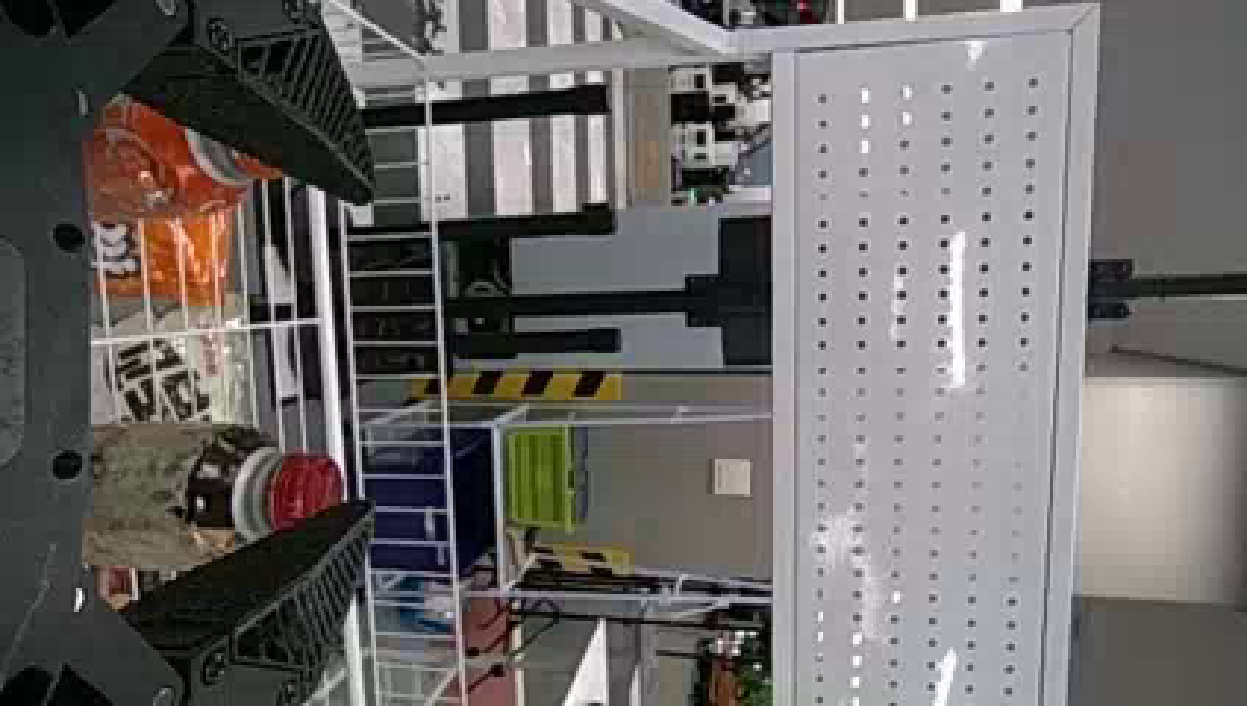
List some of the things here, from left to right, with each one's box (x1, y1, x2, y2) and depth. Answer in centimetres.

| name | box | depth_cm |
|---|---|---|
| bottle with red cap | [85, 424, 344, 571] | 25.5 |
| orange snack bag | [94, 209, 235, 306] | 45.2 |
| green plastic crate | [506, 427, 579, 532] | 190.6 |
| white perforated metal shelf | [776, 9, 1097, 706] | 40.0 |

